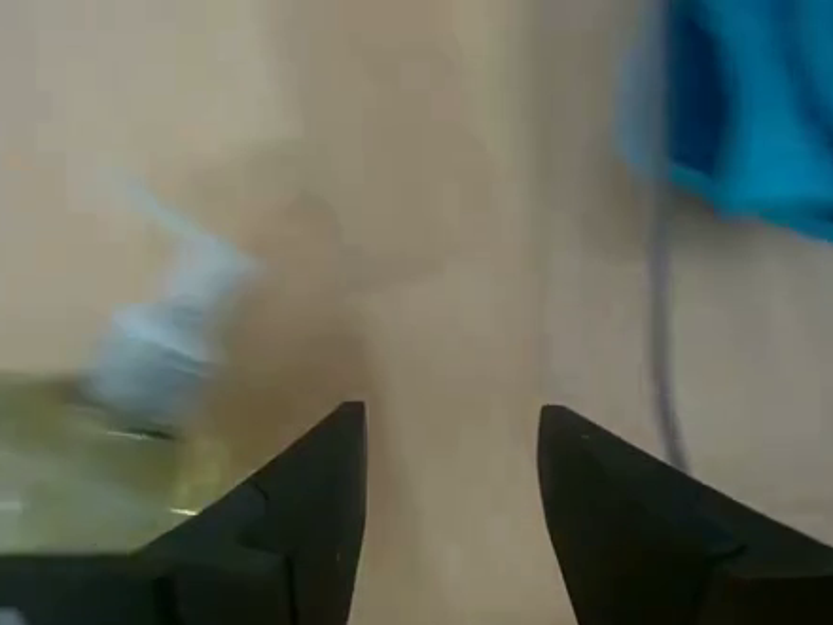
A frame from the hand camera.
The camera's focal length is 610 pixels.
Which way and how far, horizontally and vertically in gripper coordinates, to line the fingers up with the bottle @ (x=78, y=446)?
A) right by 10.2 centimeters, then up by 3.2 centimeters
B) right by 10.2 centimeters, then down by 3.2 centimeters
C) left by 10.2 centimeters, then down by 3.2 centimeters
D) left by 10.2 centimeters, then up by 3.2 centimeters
C
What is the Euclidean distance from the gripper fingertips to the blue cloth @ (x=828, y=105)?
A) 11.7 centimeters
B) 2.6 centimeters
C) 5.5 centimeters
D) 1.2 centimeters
A
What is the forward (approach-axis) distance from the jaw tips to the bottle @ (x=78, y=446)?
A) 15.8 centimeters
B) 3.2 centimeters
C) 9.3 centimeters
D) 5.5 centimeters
D
